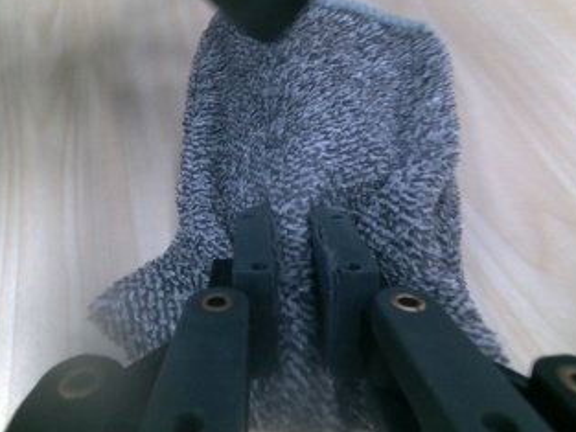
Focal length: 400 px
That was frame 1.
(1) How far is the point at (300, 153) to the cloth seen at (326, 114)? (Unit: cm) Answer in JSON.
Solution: {"estimate_cm": 2.0}
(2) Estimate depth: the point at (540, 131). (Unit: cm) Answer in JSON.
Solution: {"estimate_cm": 16.8}
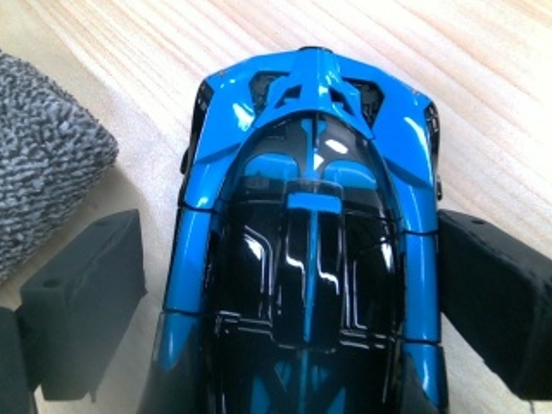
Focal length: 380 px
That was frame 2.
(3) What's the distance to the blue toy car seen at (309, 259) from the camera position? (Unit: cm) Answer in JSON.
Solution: {"estimate_cm": 7.3}
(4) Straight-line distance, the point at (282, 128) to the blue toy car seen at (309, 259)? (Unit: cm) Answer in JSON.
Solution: {"estimate_cm": 3.1}
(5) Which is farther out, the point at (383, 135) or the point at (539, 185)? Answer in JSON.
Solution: {"estimate": "point at (539, 185)"}
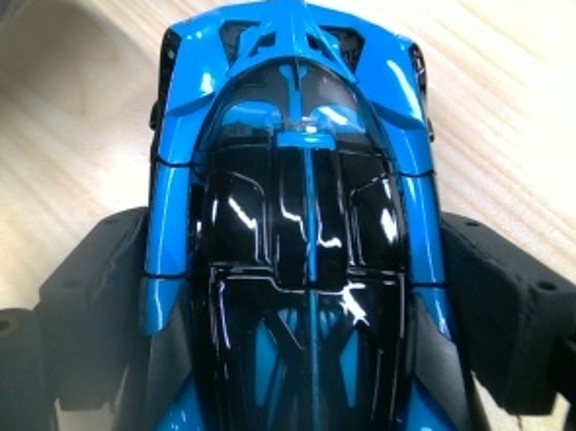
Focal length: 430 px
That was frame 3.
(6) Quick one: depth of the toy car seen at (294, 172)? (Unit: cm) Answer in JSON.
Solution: {"estimate_cm": 7.7}
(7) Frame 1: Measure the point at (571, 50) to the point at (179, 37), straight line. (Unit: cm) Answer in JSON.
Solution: {"estimate_cm": 18.8}
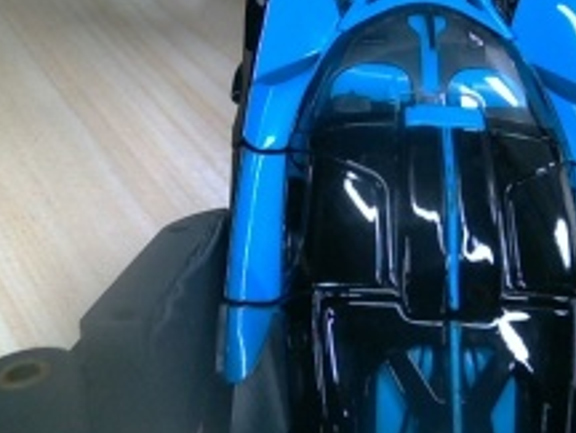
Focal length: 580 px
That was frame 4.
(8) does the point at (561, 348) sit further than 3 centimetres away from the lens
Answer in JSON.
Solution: {"estimate": true}
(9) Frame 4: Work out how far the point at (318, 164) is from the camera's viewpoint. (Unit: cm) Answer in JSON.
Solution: {"estimate_cm": 8.0}
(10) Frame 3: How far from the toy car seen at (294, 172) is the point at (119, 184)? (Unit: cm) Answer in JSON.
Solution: {"estimate_cm": 7.1}
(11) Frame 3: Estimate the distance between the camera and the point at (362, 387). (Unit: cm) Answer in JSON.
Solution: {"estimate_cm": 7.2}
